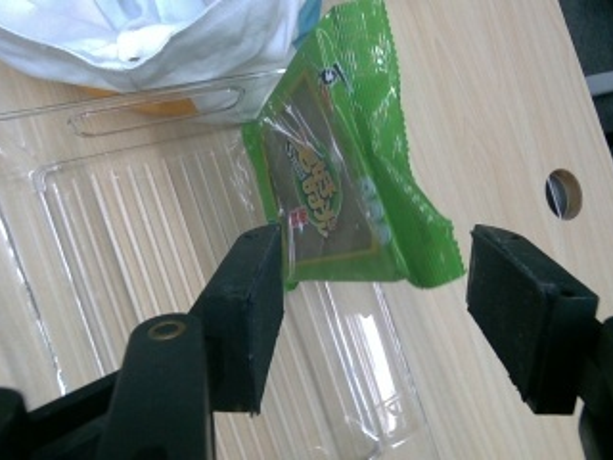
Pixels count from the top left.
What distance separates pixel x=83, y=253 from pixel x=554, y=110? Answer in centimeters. 41.6 centimeters
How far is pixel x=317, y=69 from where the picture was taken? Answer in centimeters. 17.1 centimeters
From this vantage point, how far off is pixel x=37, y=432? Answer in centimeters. 6.0 centimeters
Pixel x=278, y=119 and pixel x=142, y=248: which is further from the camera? Pixel x=142, y=248
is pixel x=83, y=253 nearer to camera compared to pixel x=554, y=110 Yep
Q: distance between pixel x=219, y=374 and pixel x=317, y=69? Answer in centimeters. 13.4 centimeters
